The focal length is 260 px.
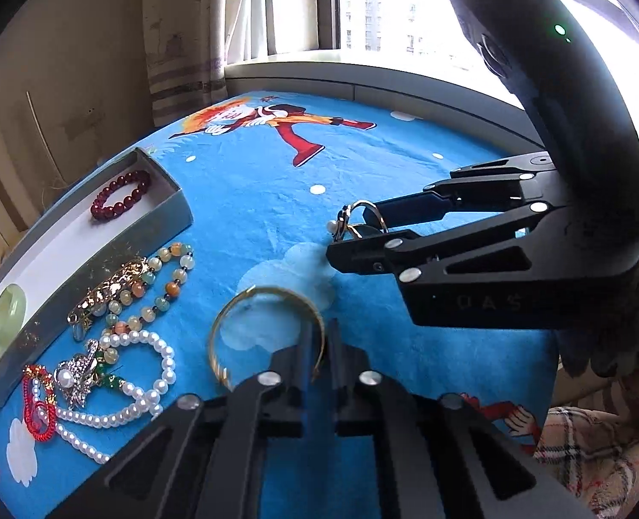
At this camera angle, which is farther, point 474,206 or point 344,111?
point 344,111

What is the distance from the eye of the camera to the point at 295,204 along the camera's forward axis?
0.197 metres

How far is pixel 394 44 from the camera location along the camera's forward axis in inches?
27.05

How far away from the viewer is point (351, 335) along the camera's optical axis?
0.423ft

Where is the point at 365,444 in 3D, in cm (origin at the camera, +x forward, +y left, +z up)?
(9.3, -2.0, -8.1)

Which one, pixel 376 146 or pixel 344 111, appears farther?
pixel 344 111

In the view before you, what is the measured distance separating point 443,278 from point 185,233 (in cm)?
18.1

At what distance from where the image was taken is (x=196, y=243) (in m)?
0.176

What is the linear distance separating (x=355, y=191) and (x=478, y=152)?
0.643 ft

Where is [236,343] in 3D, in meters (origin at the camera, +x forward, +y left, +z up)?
(0.127, 0.043, -0.044)

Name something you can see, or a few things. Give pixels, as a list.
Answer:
- gold bangle (266,324)
- tray (108,239)

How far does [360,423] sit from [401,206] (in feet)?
0.411

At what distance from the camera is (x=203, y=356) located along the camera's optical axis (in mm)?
122

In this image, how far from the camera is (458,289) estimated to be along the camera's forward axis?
6.5 cm

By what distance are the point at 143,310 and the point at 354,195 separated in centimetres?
17.2

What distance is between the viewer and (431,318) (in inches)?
2.97

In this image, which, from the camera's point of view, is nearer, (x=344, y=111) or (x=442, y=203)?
(x=442, y=203)

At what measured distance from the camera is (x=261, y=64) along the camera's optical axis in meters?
0.461
